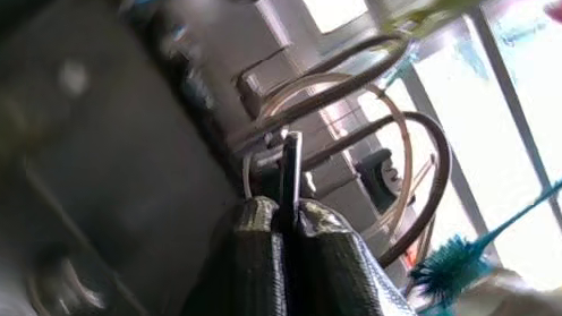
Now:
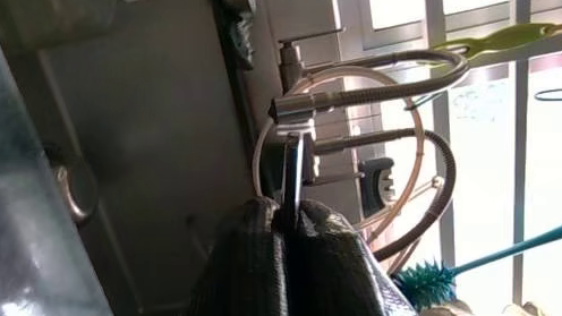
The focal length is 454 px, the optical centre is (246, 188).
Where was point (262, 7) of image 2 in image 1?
[208, 52]
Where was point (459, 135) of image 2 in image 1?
[444, 103]
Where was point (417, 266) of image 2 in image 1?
[441, 248]
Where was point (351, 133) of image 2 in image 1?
[336, 137]
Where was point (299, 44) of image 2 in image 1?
[251, 74]
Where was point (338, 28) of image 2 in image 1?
[283, 46]
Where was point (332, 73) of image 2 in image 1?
[292, 88]
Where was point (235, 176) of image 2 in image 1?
hidden
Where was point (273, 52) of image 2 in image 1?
[231, 90]
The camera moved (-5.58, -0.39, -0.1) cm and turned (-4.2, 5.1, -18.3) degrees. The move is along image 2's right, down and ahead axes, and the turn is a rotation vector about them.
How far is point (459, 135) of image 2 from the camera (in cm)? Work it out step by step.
Same point in image 1: (444, 103)
Lens distortion: small
With the camera's turn undone = (444, 103) rotated by (4.2, -5.1, 18.3) degrees = (421, 131)
Shift in x = 421 - 459 = -38 px
Pixels from centre = 421 - 246 = 175 px
Depth = (focal length * move right - pixels from centre * move ahead) / shift = (454 * (-5.58) - 175 * (-0.1)) / (-38) = (-2533.32 - (-17.5)) / (-38) = -2515.82 / (-38) = 66.2 cm
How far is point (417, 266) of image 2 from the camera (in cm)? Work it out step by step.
Same point in image 1: (441, 248)
Lens distortion: small
With the camera's turn undone = (441, 248) rotated by (4.2, -5.1, 18.3) degrees = (372, 263)
Shift in x = 372 - 417 = -45 px
Pixels from centre = 372 - 246 = 126 px
Depth = (focal length * move right - pixels from centre * move ahead) / shift = (454 * (-5.58) - 126 * (-0.1)) / (-45) = (-2533.32 - (-12.6)) / (-45) = -2520.72 / (-45) = 56.0 cm
